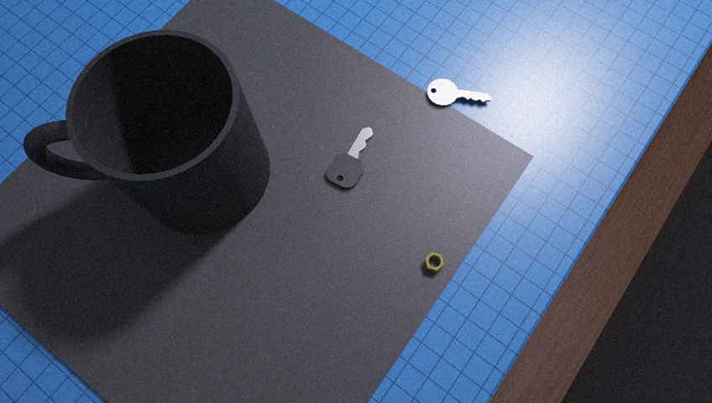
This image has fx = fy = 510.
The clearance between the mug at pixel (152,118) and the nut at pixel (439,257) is 10.3 cm.
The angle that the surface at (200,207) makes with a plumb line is 0 degrees.
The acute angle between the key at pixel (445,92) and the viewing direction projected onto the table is 87 degrees.
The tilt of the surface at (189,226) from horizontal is 90 degrees.
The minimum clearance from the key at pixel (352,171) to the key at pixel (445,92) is 4.3 cm.
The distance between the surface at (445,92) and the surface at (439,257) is 10.9 cm.
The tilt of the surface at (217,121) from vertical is 89 degrees.
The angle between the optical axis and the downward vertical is 20 degrees.
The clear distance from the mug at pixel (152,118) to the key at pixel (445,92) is 10.8 cm.
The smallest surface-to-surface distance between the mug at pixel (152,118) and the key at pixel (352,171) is 3.5 cm.
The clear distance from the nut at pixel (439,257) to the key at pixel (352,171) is 6.1 cm.
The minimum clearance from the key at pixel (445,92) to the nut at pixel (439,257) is 9.7 cm.
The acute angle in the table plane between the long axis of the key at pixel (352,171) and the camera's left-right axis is 62 degrees.
